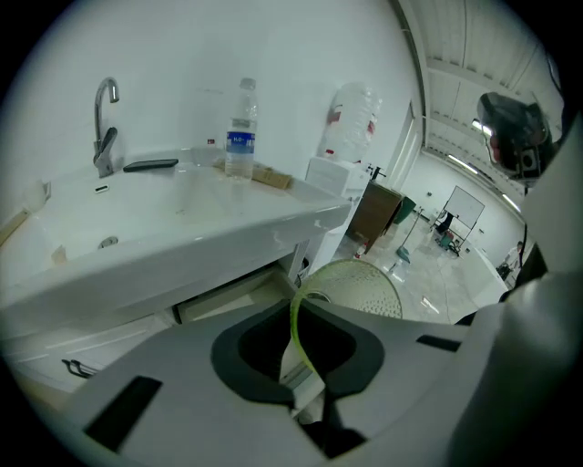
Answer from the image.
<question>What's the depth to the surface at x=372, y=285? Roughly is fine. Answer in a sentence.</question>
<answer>The surface at x=372, y=285 lies at roughly 0.12 meters from the camera.</answer>
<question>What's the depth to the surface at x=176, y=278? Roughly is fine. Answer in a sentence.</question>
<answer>The surface at x=176, y=278 lies at roughly 0.09 meters from the camera.</answer>
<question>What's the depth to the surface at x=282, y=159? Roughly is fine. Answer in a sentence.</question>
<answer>The surface at x=282, y=159 lies at roughly 0.66 meters from the camera.</answer>
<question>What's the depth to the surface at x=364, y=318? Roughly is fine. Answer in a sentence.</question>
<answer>The surface at x=364, y=318 lies at roughly 0.07 meters from the camera.</answer>
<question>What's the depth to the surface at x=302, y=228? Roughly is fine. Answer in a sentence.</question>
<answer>The surface at x=302, y=228 lies at roughly 0.17 meters from the camera.</answer>
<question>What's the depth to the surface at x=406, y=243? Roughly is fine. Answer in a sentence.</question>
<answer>The surface at x=406, y=243 lies at roughly 2.02 meters from the camera.</answer>
